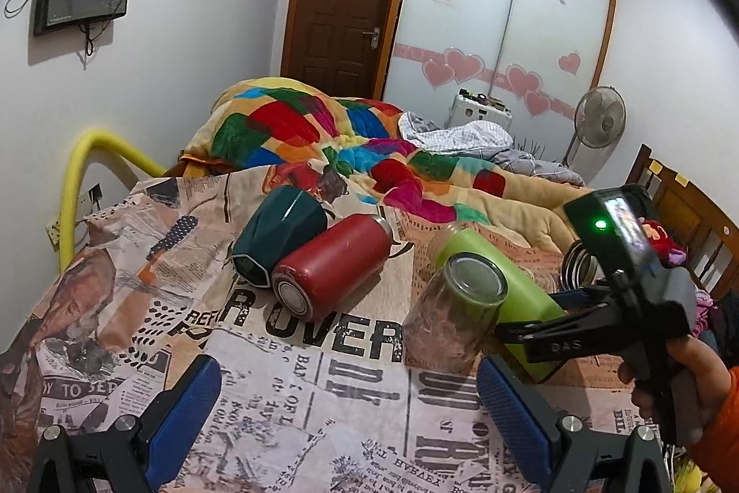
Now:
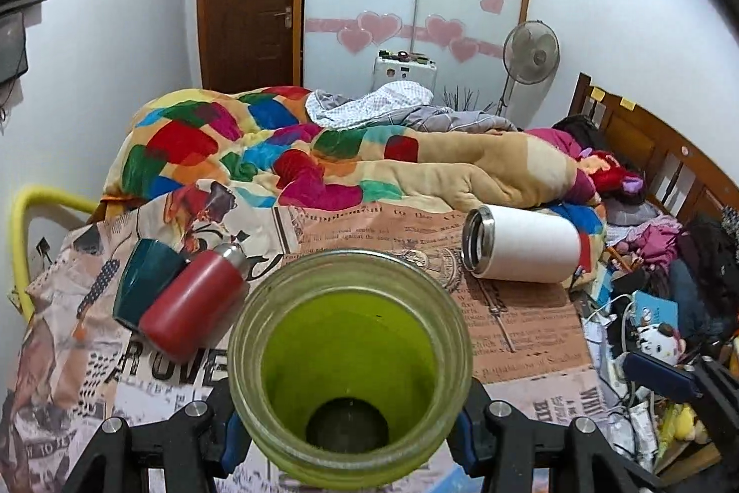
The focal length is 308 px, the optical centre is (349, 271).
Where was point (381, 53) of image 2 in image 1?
[462, 91]
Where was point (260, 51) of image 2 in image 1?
[342, 65]
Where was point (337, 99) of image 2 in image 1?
[428, 124]
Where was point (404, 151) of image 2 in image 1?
[492, 186]
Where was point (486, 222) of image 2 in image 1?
hidden
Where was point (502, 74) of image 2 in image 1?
[569, 134]
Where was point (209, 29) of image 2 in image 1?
[296, 32]
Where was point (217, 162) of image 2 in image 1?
[319, 151]
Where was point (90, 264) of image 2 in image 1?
[164, 214]
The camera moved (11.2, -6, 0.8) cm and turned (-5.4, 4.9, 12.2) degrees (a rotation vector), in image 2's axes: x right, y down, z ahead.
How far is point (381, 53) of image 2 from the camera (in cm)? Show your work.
Same point in image 1: (462, 91)
Lens distortion: too large to triangulate
Estimated depth ≈ 150.0 cm
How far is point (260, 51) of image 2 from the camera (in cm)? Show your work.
Same point in image 1: (342, 65)
Lens distortion: too large to triangulate
Estimated depth ≈ 200.4 cm
